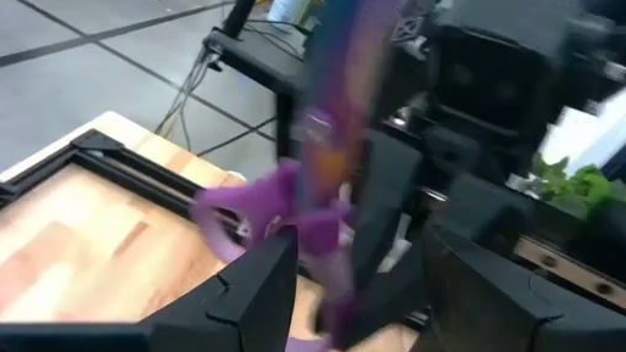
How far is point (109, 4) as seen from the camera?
11.326 ft

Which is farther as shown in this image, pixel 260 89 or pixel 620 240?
pixel 260 89

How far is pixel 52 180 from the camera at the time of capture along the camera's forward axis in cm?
58.4

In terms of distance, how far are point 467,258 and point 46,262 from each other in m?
0.54

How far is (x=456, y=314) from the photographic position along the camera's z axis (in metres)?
0.09

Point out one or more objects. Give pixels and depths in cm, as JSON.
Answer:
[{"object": "scissors", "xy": [324, 211], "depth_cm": 10.3}]

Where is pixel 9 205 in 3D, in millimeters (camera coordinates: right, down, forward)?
(-392, 38, 519)

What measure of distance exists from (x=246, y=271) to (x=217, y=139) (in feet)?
8.71

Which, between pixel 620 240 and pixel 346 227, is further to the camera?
pixel 620 240

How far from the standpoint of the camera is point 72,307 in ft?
1.51

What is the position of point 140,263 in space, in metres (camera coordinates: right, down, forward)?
(-0.237, 0.121, 0.553)

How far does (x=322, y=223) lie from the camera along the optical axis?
10.3 centimetres

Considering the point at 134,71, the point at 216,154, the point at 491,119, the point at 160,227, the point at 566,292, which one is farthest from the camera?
the point at 134,71

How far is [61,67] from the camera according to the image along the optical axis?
237.7 cm

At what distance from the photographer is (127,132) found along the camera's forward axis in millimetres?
752

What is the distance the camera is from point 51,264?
0.49 metres

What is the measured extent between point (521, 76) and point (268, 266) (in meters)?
0.12

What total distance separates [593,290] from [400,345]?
0.59 metres
